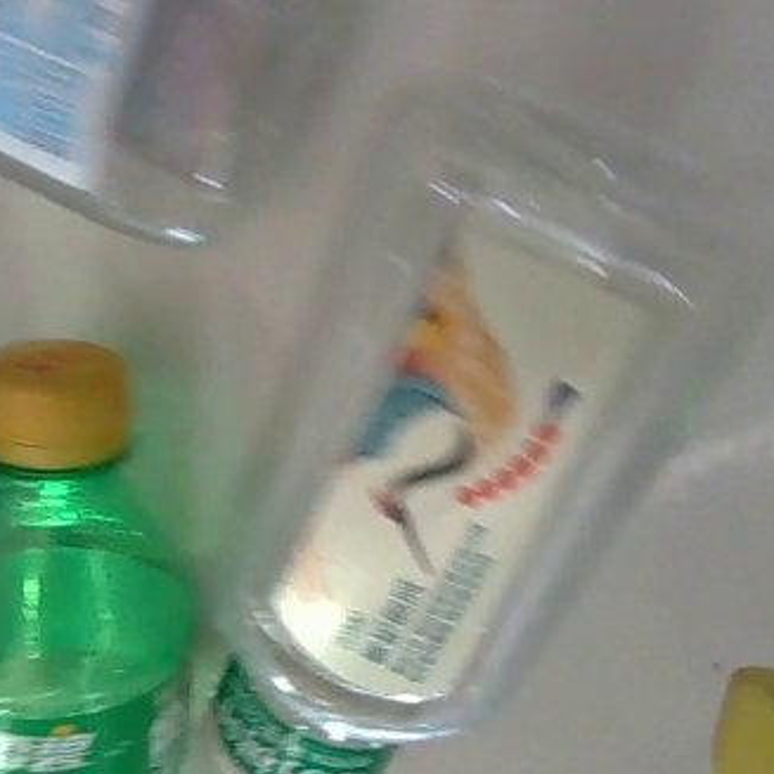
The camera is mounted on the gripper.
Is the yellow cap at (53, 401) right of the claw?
No.
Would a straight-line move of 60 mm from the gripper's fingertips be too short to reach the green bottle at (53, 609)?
Yes.
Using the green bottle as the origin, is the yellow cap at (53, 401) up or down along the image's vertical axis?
up
